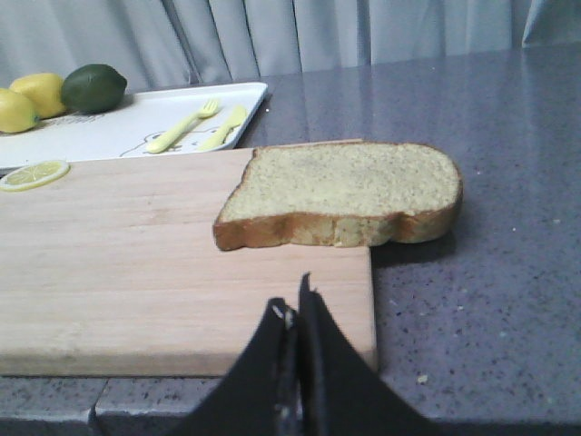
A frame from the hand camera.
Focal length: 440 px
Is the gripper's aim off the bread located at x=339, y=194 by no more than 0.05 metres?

yep

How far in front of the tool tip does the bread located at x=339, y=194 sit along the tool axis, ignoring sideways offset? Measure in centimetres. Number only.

16

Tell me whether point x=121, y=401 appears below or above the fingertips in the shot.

below

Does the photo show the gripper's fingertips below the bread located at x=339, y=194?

yep

